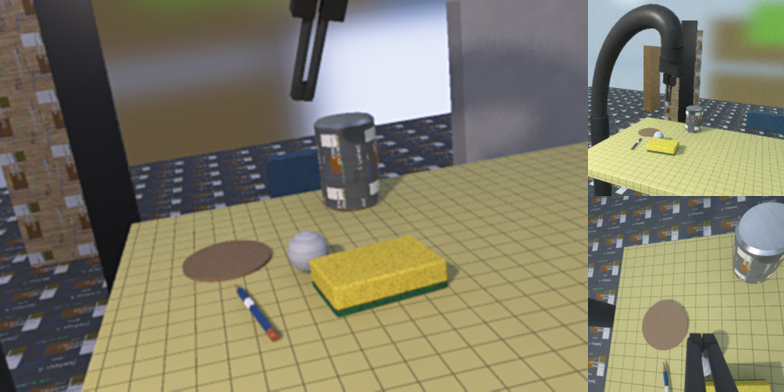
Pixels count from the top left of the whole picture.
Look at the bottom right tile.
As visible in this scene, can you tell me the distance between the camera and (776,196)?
122.9 cm

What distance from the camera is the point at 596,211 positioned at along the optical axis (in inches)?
67.09

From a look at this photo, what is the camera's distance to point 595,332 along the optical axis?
130.2cm

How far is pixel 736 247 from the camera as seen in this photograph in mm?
210

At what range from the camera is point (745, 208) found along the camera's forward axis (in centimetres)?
126.5

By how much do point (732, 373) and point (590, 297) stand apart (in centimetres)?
151.0

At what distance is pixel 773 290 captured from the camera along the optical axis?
0.269 meters

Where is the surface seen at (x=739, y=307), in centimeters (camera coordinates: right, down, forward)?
(9.6, 2.5, 27.5)

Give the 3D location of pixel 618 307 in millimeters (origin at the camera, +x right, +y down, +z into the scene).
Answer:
(-148, 30, 337)

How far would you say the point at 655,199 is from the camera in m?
1.536

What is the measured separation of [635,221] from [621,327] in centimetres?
148.1

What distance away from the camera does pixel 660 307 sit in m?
0.308

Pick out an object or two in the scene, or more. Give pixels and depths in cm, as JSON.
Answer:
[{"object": "can", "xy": [764, 240], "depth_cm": 18.3}, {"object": "coaster", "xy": [665, 326], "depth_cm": 29.5}]
